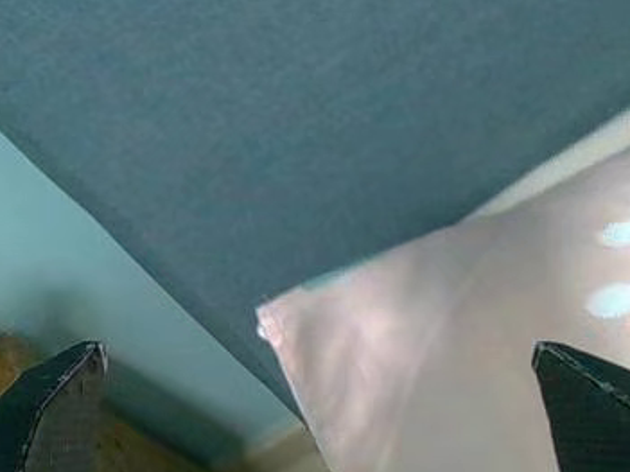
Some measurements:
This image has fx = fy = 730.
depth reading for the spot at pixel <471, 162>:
39.5 centimeters
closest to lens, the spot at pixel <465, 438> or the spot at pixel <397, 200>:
the spot at pixel <465, 438>
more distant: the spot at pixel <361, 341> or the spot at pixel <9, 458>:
the spot at pixel <361, 341>
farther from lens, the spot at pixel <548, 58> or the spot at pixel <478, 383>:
the spot at pixel <548, 58>
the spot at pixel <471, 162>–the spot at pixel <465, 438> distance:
22.2 centimeters
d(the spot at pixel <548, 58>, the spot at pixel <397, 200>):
10.0 centimeters
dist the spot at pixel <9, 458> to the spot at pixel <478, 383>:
15.5 centimeters
